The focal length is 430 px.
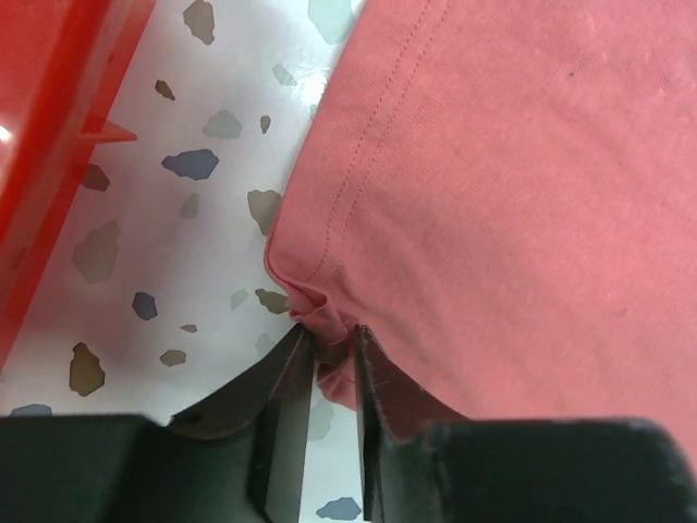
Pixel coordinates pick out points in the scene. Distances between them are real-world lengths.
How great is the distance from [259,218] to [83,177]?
0.052 m

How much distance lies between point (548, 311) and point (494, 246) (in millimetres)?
38

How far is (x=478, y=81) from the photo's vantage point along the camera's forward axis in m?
0.139

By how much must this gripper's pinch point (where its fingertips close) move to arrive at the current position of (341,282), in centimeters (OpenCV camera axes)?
(0.3, -1.8, -0.1)

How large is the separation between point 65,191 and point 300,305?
0.252 feet

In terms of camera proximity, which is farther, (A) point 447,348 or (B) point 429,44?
(A) point 447,348

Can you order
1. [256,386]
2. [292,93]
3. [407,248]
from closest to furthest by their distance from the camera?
[256,386] < [292,93] < [407,248]

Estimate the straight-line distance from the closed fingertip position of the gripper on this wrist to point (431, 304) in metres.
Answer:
0.039

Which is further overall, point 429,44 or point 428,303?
point 428,303

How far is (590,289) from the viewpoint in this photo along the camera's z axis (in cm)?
16.9

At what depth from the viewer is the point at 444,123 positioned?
14.0 centimetres

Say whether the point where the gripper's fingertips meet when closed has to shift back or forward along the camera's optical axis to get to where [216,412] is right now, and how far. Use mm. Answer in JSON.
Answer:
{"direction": "back", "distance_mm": 73}

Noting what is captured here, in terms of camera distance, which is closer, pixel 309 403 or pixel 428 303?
pixel 309 403

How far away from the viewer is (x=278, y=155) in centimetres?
13.3

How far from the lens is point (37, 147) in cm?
5.4

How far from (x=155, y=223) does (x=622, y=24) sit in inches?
6.59

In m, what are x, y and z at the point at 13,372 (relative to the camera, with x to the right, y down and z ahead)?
(-0.111, 0.035, 0.137)

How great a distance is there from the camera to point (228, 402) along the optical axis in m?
0.082

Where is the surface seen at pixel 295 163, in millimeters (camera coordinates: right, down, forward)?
(-19, -32, 135)

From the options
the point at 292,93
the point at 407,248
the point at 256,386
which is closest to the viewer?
the point at 256,386

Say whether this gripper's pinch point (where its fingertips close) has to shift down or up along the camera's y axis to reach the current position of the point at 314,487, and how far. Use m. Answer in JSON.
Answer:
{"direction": "down", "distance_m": 0.066}

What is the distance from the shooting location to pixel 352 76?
0.131 m

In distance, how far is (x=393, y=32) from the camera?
0.425ft

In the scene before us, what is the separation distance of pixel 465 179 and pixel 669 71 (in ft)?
0.272

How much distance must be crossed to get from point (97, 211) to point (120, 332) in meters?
0.040

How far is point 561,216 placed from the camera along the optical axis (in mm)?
158

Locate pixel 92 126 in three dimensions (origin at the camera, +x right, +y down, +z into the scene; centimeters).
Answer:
(-6.7, -3.5, 10.6)
